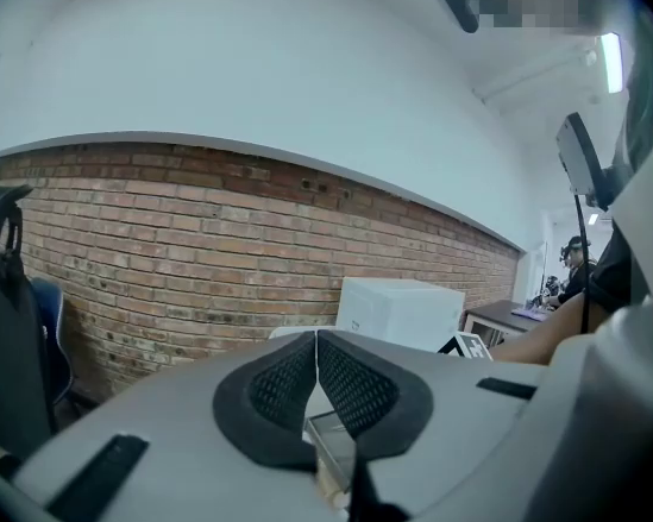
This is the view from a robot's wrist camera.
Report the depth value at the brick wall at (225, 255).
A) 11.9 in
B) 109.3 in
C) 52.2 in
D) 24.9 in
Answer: D
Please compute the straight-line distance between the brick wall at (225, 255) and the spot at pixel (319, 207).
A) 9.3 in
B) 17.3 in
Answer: B
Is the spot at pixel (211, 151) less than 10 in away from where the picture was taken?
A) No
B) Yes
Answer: A
